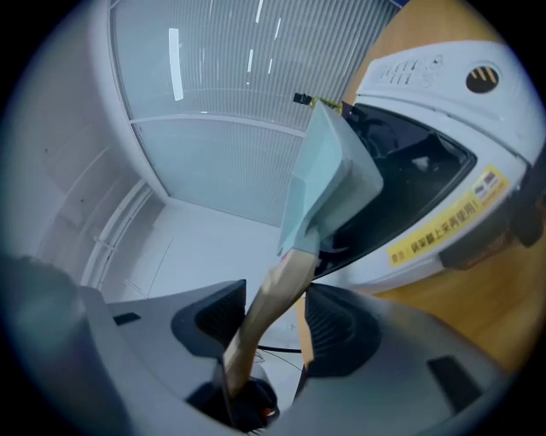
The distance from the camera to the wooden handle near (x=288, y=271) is 9.6 cm.
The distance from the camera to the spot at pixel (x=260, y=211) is 137.2 cm.
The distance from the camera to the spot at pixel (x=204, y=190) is 126.4 cm.
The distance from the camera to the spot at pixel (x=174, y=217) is 159.2 cm.
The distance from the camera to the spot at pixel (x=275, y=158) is 83.4 cm.
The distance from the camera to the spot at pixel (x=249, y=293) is 126.7 cm.
